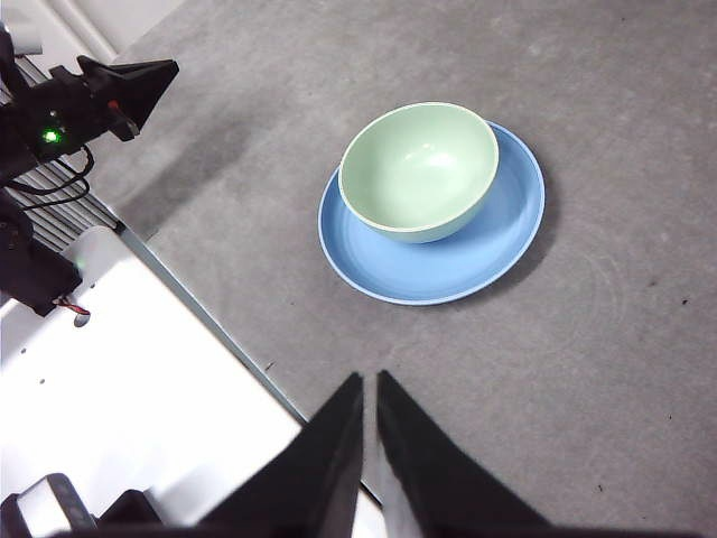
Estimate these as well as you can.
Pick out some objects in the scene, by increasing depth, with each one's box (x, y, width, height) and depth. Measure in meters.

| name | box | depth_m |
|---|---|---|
| blue plate | [318, 122, 226, 183] | 0.422 |
| light green bowl | [338, 102, 161, 141] | 0.473 |

